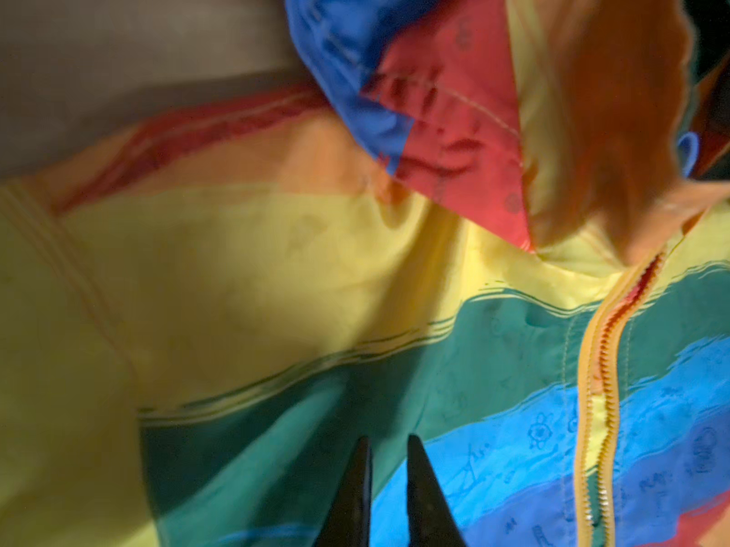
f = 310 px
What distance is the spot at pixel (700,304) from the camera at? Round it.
Approximately 20 cm.

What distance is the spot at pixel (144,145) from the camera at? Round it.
Approximately 8 cm.

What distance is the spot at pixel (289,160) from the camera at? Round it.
Approximately 9 cm.

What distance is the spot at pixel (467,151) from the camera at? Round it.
Approximately 9 cm.

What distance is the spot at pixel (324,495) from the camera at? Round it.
Approximately 11 cm.

